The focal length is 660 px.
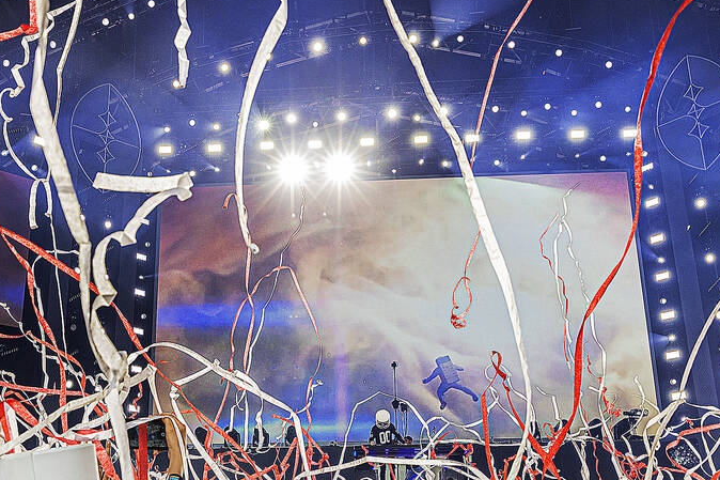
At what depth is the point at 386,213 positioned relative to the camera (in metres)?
10.0

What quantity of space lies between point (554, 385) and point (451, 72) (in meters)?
4.57

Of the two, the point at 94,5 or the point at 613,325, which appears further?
the point at 613,325

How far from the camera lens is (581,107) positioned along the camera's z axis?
9627mm

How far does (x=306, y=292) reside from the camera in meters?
9.61

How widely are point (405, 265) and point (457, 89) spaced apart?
8.27 ft

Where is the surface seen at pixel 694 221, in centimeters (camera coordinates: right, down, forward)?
(450, -20, 954)

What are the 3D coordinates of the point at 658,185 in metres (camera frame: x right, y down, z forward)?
(4.19, -0.73, 9.98)

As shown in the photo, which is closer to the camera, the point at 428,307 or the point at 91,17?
the point at 91,17

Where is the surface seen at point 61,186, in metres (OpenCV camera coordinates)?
(-0.29, -0.05, 0.62)

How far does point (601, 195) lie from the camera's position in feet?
33.1

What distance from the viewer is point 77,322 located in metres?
8.78

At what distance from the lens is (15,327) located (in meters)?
8.00

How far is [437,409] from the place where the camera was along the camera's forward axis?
9.10 metres

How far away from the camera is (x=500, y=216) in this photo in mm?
10087

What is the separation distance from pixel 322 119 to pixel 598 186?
4131 millimetres

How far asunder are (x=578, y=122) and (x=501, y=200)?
1.47m

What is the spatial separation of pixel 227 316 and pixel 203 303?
0.40m

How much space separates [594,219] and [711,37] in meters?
2.65

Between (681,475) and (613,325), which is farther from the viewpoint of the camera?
(613,325)

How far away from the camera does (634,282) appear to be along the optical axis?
384 inches
